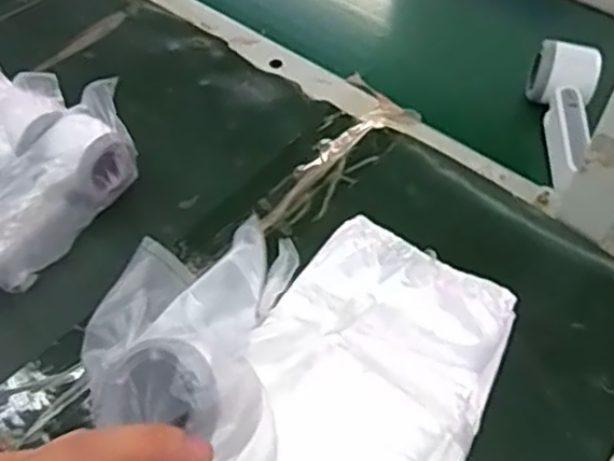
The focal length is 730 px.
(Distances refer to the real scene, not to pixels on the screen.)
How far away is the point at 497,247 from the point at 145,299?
12.05 inches

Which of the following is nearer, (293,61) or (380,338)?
(380,338)

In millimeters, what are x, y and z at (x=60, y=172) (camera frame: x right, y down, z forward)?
(-188, -44, 549)

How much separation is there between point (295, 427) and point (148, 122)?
345mm

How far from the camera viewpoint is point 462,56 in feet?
7.16

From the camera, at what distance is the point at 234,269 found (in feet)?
1.09

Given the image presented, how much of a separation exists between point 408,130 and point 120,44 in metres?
0.31

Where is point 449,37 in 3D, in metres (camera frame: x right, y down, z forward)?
(0.427, -0.578, 2.184)

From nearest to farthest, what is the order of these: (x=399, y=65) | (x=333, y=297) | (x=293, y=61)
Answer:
(x=333, y=297) → (x=293, y=61) → (x=399, y=65)

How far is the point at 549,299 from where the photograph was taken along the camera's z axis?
1.801 ft

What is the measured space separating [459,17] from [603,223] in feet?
5.58

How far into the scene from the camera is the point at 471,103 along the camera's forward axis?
2167 mm

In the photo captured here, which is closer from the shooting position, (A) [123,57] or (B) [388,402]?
(B) [388,402]

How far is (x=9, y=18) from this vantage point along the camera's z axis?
2.526 feet

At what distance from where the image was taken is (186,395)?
0.31 meters

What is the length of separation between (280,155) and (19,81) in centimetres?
22.6

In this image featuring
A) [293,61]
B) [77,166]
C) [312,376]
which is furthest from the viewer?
[293,61]

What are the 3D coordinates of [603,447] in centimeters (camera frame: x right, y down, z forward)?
(19.5, 14.3, 48.8)

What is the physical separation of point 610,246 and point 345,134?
0.24m

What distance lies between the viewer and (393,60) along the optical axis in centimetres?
233.0

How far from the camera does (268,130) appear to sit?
0.67m

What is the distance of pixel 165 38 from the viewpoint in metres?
0.74

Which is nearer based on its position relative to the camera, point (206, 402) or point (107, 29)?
point (206, 402)
